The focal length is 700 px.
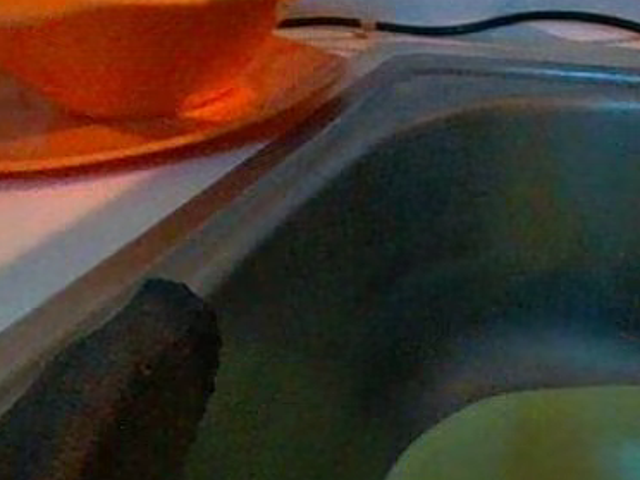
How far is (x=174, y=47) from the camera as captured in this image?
291 millimetres

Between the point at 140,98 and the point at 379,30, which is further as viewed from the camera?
the point at 379,30

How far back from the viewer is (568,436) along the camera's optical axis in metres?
0.326

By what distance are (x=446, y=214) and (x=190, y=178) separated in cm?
13.0

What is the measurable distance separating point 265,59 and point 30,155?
4.94 inches

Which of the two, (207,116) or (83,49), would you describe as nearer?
(83,49)

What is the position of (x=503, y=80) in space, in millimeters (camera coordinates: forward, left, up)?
(359, -97, 85)

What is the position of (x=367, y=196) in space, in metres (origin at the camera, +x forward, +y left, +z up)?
(0.300, -0.021, 0.019)

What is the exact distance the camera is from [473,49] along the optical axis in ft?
1.342

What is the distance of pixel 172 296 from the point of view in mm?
91

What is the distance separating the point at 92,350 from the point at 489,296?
31.7 centimetres

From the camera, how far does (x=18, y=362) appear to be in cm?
17.9

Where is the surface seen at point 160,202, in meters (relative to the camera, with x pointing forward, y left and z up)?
(0.265, 0.058, 0.014)

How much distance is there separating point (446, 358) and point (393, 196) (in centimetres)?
10.5

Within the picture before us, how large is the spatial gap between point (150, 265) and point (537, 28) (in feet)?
0.987

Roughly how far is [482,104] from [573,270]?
0.345ft

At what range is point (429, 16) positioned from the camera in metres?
0.441

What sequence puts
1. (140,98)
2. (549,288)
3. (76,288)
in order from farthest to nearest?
1. (549,288)
2. (140,98)
3. (76,288)

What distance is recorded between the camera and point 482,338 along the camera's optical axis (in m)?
0.377

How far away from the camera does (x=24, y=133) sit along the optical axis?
0.329 metres

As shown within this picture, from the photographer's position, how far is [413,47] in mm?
423

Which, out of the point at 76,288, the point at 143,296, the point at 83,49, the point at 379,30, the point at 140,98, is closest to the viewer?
the point at 143,296

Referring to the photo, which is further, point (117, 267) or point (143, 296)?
point (117, 267)
